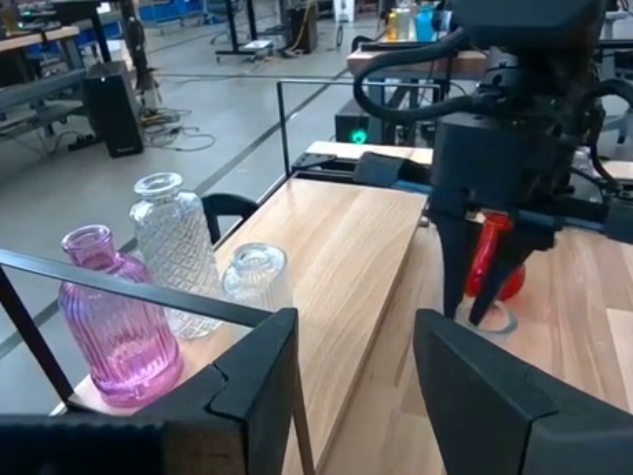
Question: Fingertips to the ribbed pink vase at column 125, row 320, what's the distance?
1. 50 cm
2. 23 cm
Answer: 2.

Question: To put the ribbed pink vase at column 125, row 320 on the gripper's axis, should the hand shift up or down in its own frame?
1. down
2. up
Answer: 1.

